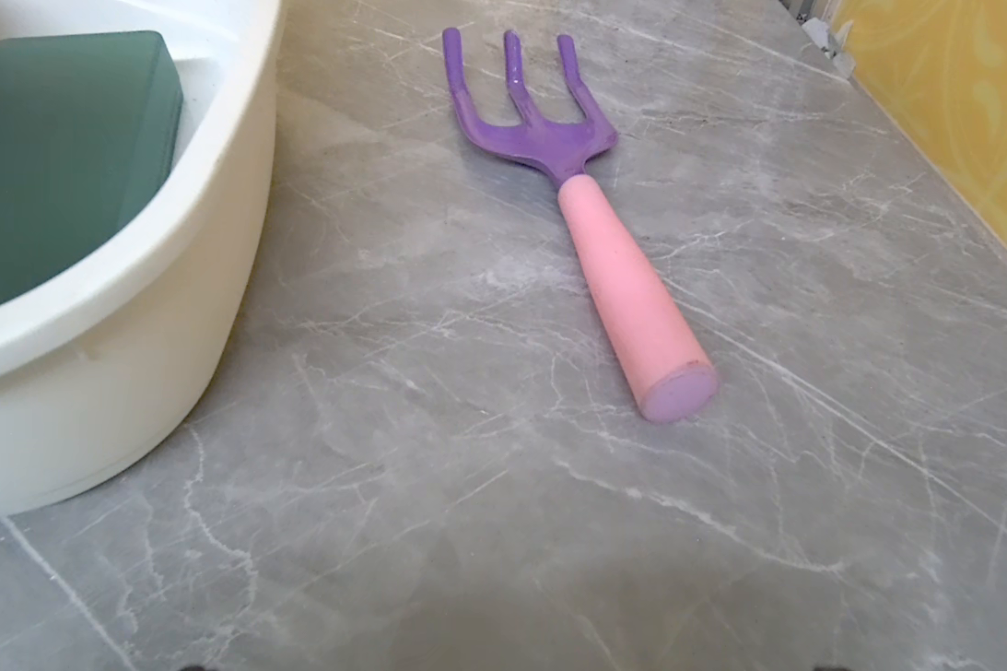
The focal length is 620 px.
Give your best guess for how wide the pink handle at pixel 666,368 is. I need it in inches. 0.9 inches
Give me the depth of the pink handle at pixel 666,368. I need it in inches. 7.5 inches
What is the depth value of the green case at pixel 46,164, in inches? 8.5 inches
